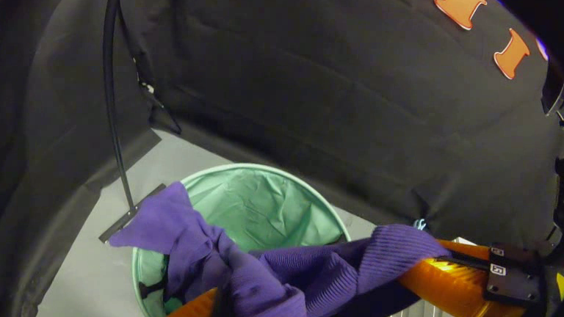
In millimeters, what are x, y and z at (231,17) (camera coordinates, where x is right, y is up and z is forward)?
(-129, 523, 615)

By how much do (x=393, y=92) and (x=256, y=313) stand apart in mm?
795

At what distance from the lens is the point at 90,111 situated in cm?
55.9

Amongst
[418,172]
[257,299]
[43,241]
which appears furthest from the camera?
[418,172]

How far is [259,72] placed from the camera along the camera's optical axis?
29.29 inches

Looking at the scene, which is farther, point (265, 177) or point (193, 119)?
point (193, 119)

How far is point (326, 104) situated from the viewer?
77.7cm

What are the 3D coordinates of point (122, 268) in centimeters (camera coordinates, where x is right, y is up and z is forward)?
(-49.4, -38.1, 53.2)

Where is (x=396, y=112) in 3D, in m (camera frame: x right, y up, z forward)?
(0.398, 0.191, 0.737)

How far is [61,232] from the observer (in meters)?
0.490

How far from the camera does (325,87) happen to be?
2.414ft

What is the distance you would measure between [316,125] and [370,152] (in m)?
0.241

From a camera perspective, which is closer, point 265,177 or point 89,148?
point 265,177

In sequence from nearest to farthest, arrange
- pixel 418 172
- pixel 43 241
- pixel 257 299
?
pixel 257 299 → pixel 43 241 → pixel 418 172

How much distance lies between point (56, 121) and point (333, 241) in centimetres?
82.2

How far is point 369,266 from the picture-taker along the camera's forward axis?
0.133m

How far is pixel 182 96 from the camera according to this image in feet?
2.908

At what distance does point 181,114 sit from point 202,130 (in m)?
0.133

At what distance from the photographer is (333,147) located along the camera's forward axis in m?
0.898

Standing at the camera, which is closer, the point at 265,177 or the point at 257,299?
the point at 257,299

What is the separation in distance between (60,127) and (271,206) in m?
0.670

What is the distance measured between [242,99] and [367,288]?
2.659ft

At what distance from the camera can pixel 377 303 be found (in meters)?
0.137
